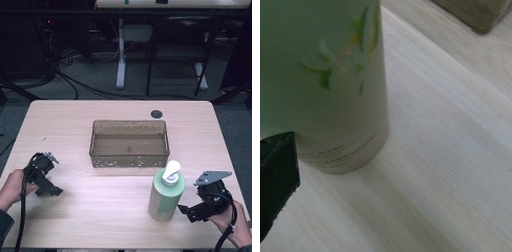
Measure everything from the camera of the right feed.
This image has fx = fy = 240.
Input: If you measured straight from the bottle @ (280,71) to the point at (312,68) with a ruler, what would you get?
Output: 9 mm
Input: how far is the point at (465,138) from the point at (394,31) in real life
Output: 119 mm
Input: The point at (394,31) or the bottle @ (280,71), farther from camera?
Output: the point at (394,31)
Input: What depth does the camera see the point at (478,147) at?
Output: 179 mm
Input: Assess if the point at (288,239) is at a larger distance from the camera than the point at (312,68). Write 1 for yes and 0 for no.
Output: 1
